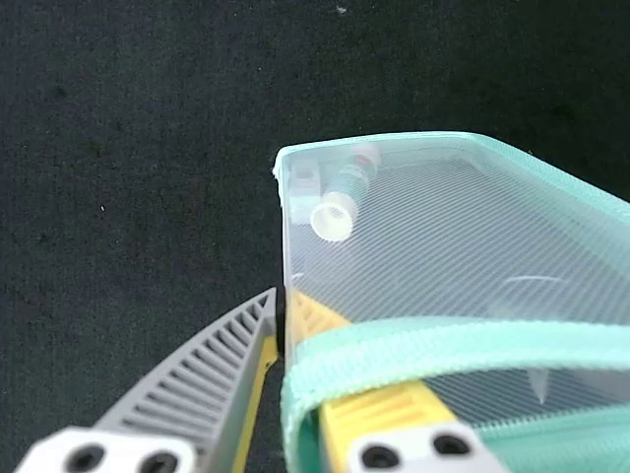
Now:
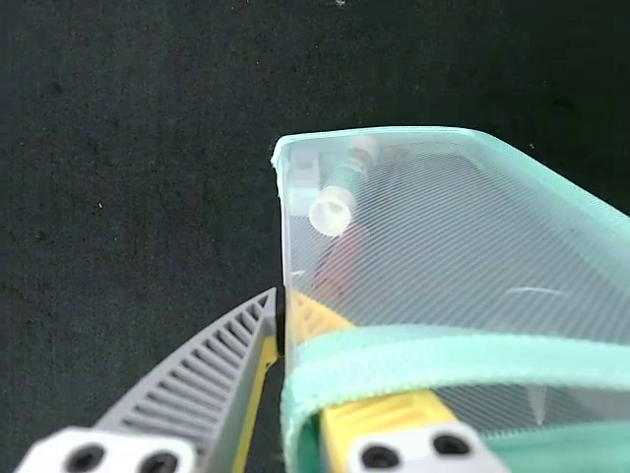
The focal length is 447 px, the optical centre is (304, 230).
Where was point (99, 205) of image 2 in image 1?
[101, 208]
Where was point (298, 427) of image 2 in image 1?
[297, 423]
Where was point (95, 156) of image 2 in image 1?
[98, 159]
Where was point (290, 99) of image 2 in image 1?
[292, 104]
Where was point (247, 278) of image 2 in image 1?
[247, 282]
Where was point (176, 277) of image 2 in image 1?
[177, 280]
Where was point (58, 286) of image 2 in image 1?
[59, 288]
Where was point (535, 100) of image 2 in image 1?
[535, 107]
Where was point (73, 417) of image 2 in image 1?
[72, 418]
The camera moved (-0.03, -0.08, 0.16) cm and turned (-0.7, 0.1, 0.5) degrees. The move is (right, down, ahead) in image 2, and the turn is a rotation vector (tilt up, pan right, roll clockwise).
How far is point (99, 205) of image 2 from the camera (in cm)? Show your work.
Match in image 1: (101, 208)
Lens distortion: small
With the camera's turn undone = (101, 208) rotated by (0.7, -0.1, -0.5) degrees = (100, 204)
Disparity in x = 100 − 99 = 1 px, too small to triangulate
Depth ≈ 27.1 cm
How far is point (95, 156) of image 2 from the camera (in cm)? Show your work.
Match in image 1: (98, 159)
Lens distortion: small
With the camera's turn undone = (98, 159) rotated by (0.7, -0.1, -0.5) degrees = (96, 155)
Disparity in x = 96 − 95 = 1 px, too small to triangulate
Depth ≈ 27.0 cm
